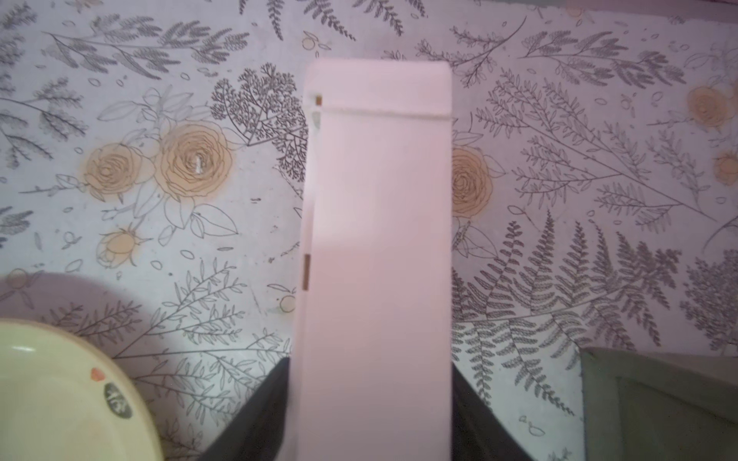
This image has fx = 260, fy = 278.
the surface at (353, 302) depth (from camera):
70 millimeters.
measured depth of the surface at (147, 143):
141 millimeters.
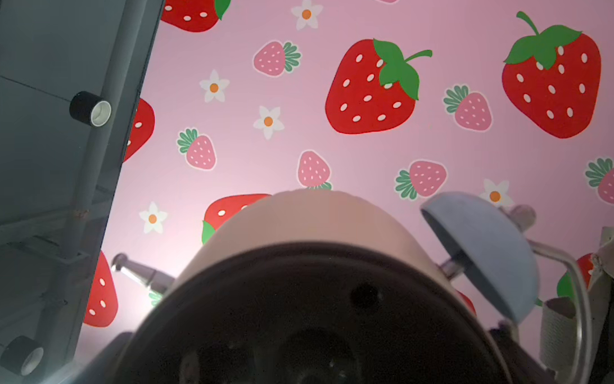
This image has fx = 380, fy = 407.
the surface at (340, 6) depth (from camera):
700 millimeters.
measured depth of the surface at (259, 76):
741 millimeters.
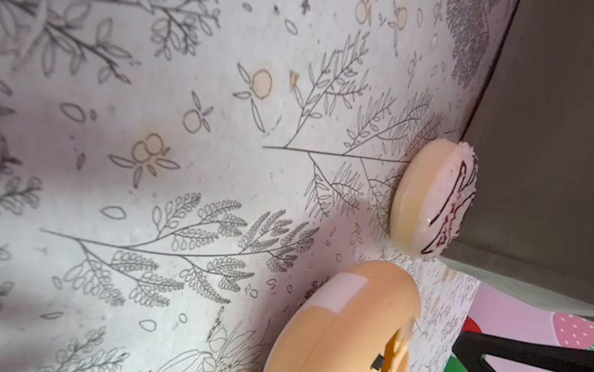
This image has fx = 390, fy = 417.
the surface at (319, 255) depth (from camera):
177 millimeters.
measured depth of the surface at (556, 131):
261 millimeters.
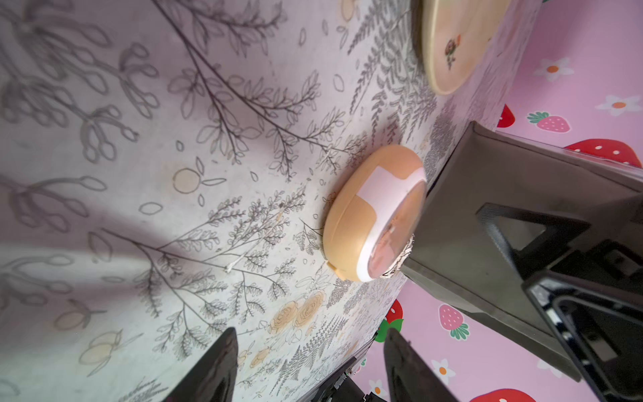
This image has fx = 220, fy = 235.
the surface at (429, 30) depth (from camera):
129 millimeters.
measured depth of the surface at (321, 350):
306 millimeters.
